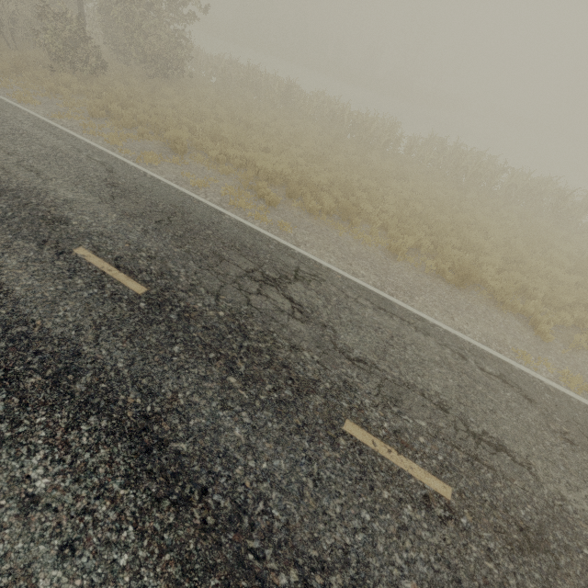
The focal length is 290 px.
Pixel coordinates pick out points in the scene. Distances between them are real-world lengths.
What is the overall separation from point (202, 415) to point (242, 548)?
60.4 inches

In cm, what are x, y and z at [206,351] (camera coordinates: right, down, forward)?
(-141, 92, 472)

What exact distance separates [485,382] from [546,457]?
4.52ft

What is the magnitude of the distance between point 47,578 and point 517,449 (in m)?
6.22

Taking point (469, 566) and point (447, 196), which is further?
point (447, 196)

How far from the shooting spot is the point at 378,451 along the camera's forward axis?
418cm

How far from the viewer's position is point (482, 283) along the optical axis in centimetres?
883

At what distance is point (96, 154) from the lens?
8.85 metres

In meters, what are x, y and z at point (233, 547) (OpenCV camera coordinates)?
(-0.64, 2.69, 3.13)

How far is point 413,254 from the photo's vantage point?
30.6 feet

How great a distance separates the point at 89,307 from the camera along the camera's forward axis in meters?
4.83

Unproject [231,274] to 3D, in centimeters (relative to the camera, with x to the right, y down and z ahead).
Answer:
(-133, -42, 623)

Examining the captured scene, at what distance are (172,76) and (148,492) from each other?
2096 cm

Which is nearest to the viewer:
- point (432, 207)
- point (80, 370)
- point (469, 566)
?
point (469, 566)

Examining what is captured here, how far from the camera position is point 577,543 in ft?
12.8

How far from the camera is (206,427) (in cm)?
390

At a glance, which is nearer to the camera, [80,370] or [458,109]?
[80,370]

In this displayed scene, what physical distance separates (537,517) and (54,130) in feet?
48.3

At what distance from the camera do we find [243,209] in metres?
8.80

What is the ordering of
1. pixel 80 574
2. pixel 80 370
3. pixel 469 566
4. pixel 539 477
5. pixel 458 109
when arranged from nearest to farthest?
pixel 80 574, pixel 469 566, pixel 80 370, pixel 539 477, pixel 458 109

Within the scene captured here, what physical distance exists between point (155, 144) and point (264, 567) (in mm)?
12407

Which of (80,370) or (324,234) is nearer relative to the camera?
(80,370)

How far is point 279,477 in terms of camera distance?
12.1 ft
